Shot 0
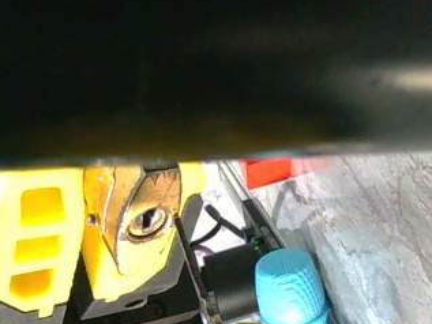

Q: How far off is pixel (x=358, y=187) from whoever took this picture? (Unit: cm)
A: 24 centimetres
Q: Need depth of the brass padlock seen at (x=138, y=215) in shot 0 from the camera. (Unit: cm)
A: 10 centimetres
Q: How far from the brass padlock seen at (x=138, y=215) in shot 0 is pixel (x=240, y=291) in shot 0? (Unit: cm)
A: 37 centimetres
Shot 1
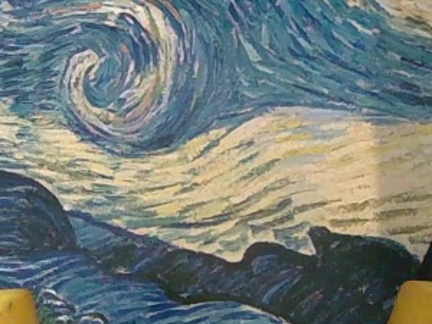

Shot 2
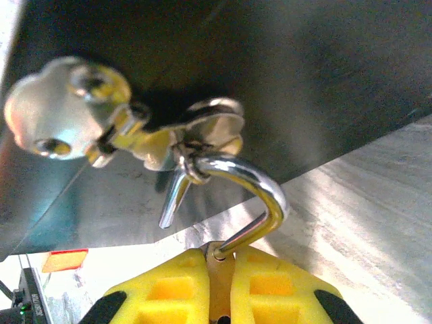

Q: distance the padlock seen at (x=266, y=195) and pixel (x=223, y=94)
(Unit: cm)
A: 2 centimetres
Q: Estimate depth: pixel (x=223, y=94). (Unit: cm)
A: 5 centimetres
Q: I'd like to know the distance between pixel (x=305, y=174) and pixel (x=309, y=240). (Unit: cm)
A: 2 centimetres
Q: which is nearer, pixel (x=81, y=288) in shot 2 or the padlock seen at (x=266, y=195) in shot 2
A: the padlock seen at (x=266, y=195) in shot 2
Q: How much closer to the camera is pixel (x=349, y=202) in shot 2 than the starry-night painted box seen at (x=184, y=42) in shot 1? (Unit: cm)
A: 3 centimetres
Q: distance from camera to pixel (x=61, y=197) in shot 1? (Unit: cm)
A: 12 centimetres
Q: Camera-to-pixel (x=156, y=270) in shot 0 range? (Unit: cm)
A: 15 centimetres
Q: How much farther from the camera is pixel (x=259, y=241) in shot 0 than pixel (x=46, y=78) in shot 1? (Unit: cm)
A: 36 centimetres
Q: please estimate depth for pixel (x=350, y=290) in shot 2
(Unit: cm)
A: 8 centimetres
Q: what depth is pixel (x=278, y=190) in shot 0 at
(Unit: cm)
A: 41 centimetres
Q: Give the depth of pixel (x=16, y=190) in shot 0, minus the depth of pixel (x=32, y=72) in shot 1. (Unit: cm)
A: -2 centimetres
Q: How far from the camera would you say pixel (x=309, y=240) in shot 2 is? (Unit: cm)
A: 9 centimetres
